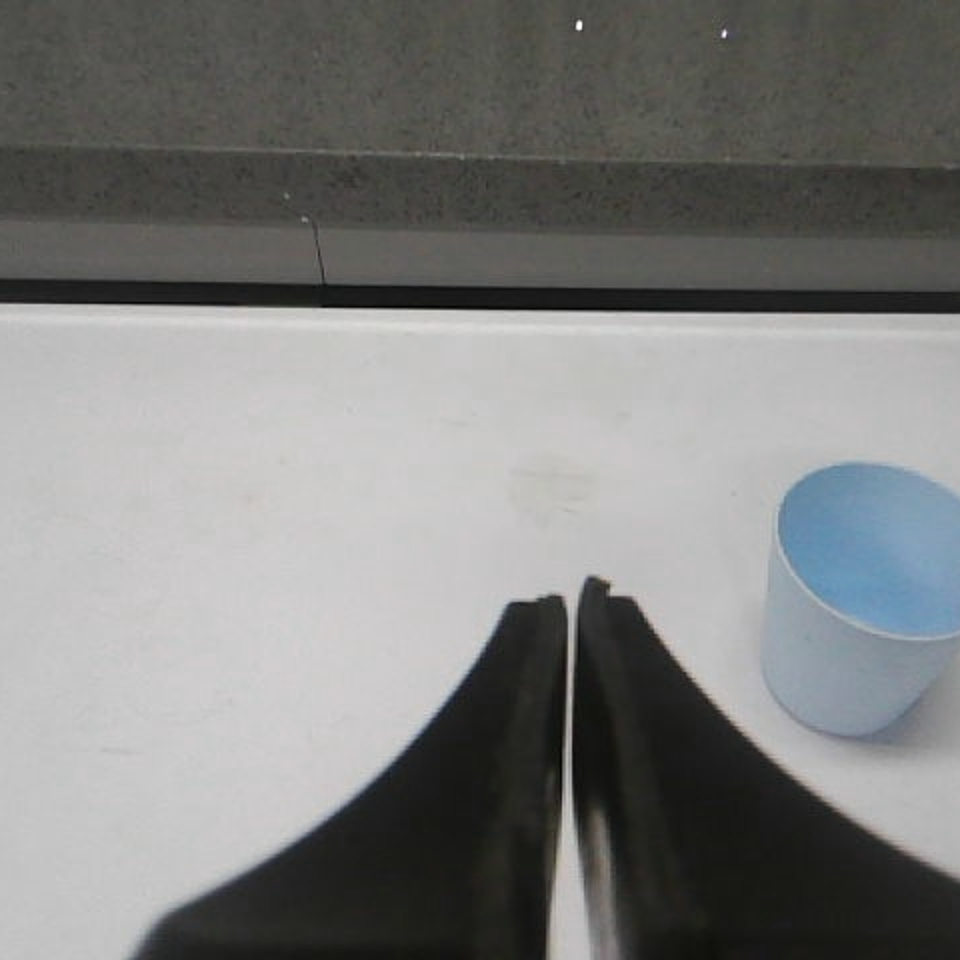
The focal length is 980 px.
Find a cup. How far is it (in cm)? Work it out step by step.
Location: (885, 569)
Edges: (771, 690), (944, 488)
Size in the image = √((944 - 771)² + (690 - 488)²) = 266 px
True size ≈ 9.9 cm
Depth = focal length · true size / size in the image = 980 · 9.9 / 266 = 36.5 cm
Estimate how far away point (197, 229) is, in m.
0.51
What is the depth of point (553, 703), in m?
0.10
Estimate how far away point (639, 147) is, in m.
0.48
